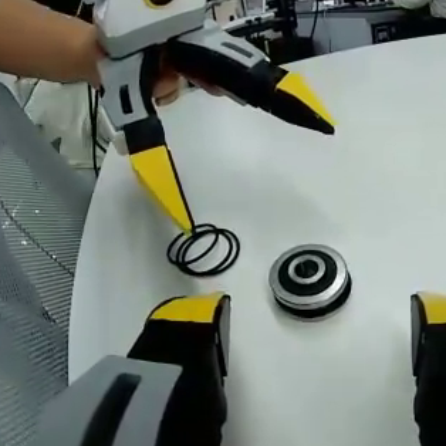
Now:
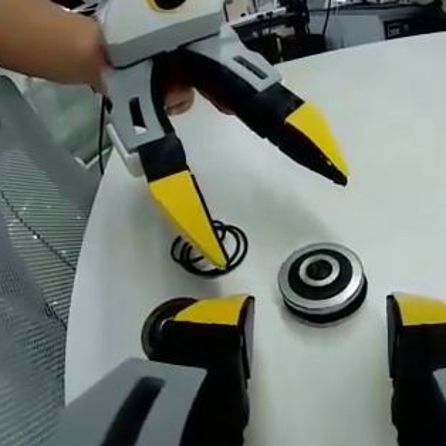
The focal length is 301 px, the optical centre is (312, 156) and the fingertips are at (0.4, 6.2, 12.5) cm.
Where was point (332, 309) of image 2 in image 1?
[319, 305]
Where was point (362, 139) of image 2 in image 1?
[352, 137]
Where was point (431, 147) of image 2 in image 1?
[415, 149]
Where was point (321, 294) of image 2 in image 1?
[309, 291]
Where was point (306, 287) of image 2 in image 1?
[294, 285]
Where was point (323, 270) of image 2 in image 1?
[310, 269]
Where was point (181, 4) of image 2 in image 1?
[171, 1]
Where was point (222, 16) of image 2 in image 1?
[209, 15]
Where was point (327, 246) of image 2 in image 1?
[314, 247]
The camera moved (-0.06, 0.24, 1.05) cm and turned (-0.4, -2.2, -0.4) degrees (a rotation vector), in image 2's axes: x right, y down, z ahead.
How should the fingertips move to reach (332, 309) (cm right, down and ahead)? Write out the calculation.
Match in image 1: (319, 305)
Lens distortion: too large to triangulate
Depth by eye: about 12.7 cm
Right of the camera: about 0.9 cm
Down from the camera: about 7.1 cm
From the fingertips = (right, down, depth) - fingertips = (0.9, 7.1, 12.7) - (0.4, 6.2, 12.5) = (0.5, 0.9, 0.2) cm
Between the fingers? yes
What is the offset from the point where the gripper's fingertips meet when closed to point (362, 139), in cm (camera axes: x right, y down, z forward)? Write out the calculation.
Match in image 1: (352, 137)
Lens distortion: small
With the camera's turn undone = (352, 137) rotated by (0.4, 2.2, 0.4) degrees = (364, 135)
Disparity in y = 135 - 139 = -4 px, too small to triangulate
Depth by eye: about 29.0 cm
Right of the camera = (x - centre x) * depth / focal length = (362 - 312) * 29.0 / 301 = 4.8 cm
Down from the camera = (y - centre y) * depth / focal length = (139 - 156) * 29.0 / 301 = -1.6 cm
From the fingertips = (right, down, depth) - fingertips = (4.8, -1.6, 29.0) - (0.4, 6.2, 12.5) = (4.4, -7.8, 16.5) cm
Between the fingers? no
